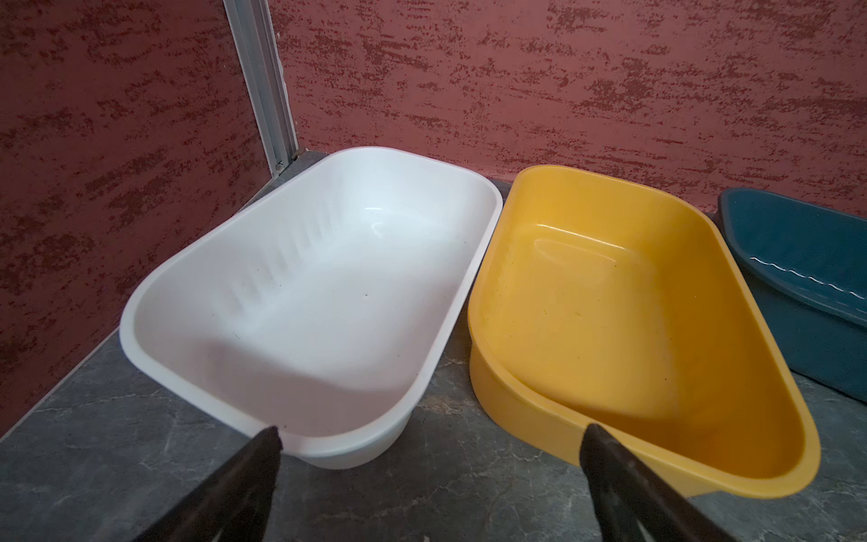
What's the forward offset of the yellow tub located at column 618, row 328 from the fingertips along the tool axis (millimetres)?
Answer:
approximately 136 mm
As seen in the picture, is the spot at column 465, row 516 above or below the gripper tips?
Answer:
below
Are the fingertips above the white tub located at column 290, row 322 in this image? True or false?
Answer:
false
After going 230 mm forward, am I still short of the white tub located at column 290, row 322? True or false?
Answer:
false
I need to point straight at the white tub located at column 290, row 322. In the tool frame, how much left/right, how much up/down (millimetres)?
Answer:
102 mm to the left, then 48 mm down
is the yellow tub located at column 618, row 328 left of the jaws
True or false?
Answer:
false
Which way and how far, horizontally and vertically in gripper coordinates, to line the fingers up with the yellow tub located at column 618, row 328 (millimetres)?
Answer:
154 mm to the right, then 62 mm down
